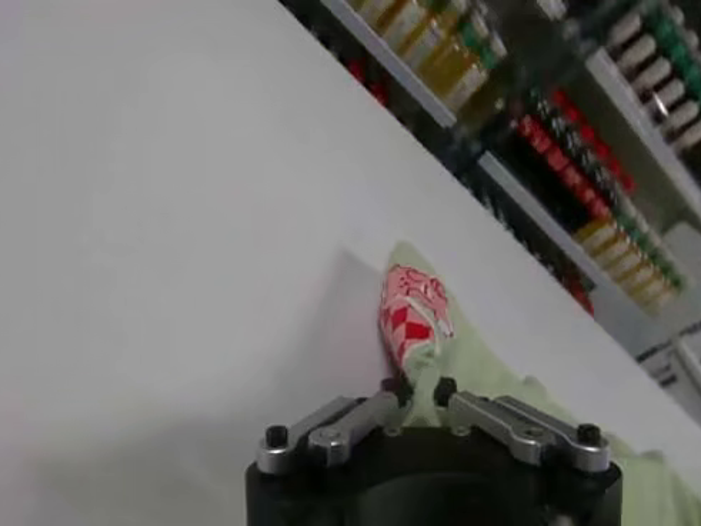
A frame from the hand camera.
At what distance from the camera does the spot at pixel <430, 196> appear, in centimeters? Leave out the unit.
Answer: 47.1
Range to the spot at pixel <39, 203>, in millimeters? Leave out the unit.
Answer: 175
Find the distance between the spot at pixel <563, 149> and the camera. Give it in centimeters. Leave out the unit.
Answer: 126.2
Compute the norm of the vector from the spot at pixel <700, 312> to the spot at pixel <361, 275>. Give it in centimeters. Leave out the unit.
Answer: 156.9
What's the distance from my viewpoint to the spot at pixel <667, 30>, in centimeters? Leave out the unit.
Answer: 110.9
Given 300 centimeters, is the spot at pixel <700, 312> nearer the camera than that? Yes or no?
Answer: Yes
